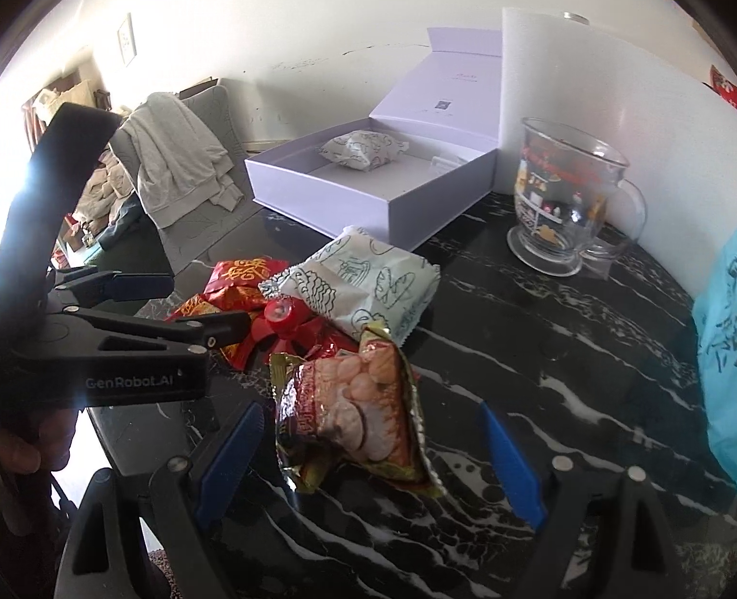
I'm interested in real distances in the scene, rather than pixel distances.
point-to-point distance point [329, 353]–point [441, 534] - 12.0 cm.
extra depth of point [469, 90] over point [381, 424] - 24.6 cm.
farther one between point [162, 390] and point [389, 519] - Point [389, 519].
